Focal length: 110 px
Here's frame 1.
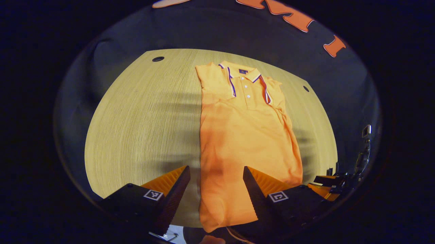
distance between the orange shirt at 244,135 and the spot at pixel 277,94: 0.237 metres
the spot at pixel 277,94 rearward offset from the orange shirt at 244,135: 0.092 metres
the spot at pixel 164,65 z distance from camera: 0.329 metres
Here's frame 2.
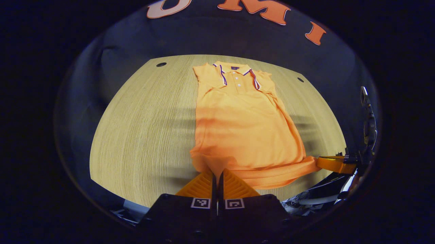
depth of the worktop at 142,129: 0.239 metres
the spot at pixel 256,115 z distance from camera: 0.290 metres
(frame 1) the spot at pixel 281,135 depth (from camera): 0.271 metres
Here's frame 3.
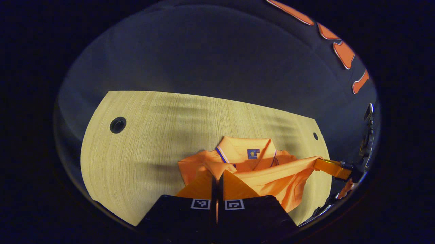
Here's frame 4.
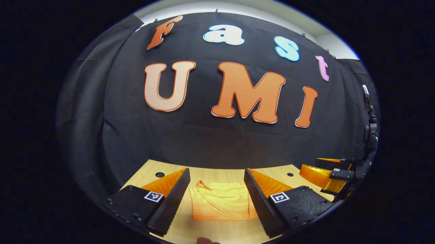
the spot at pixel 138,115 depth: 0.532 metres
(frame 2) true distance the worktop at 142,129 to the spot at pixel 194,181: 0.225 metres
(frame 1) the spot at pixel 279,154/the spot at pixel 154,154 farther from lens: the spot at pixel 279,154
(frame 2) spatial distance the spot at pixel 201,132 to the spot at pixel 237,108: 0.129 metres
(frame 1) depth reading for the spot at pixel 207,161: 0.207 metres
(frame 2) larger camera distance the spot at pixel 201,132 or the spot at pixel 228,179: the spot at pixel 201,132
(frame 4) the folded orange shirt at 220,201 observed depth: 0.369 metres
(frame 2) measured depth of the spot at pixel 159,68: 0.422 metres
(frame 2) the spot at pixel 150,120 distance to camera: 0.256 metres
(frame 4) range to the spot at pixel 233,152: 0.625 metres
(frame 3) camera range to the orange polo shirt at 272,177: 0.176 metres
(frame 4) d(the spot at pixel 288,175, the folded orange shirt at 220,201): 0.523 metres
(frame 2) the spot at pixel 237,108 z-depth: 0.298 metres
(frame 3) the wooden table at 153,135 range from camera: 0.233 metres
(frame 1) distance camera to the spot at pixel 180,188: 0.102 metres
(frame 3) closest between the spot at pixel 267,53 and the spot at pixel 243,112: the spot at pixel 267,53
